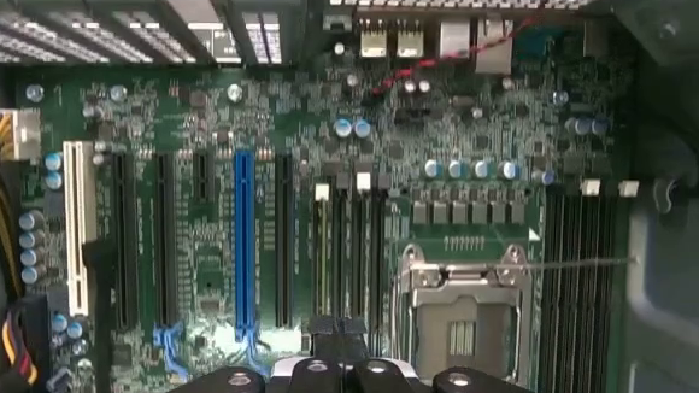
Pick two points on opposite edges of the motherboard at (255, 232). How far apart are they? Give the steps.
Real size ≈ 27.4 cm
Endpoints: (21, 251), (545, 209)
Apparent size = √((545 − 21)² + (251 − 209)²) = 526 px
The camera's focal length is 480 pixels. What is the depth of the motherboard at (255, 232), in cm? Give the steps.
Depth = focal length × real size / apparent size = 480 × 27.4 / 526 = 25.0 cm
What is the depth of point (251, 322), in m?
0.24
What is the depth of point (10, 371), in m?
0.20
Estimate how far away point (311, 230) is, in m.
0.25
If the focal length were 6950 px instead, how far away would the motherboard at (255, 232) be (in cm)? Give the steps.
Depth = focal length × real size / apparent size = 6950 × 27.4 / 526 = 362.0 cm
